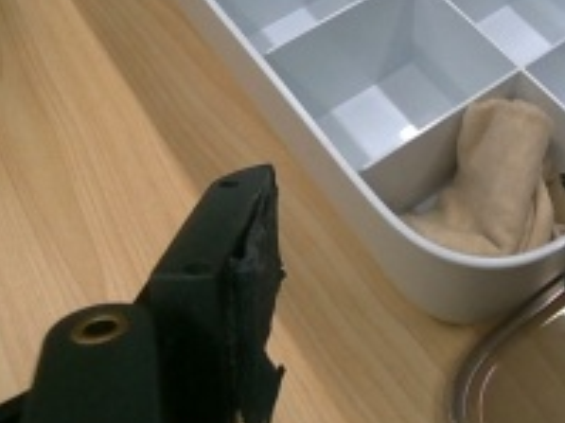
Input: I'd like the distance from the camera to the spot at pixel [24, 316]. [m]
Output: It's about 0.264m away.
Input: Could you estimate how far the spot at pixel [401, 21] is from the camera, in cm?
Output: About 25.4cm.
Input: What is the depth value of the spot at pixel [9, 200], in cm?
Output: 29.0cm from the camera.
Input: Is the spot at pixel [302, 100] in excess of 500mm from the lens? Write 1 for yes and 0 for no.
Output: 0
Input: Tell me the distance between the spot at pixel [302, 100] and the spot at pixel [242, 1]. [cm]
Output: 6.2cm or so.
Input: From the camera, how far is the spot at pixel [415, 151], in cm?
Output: 20.8cm.
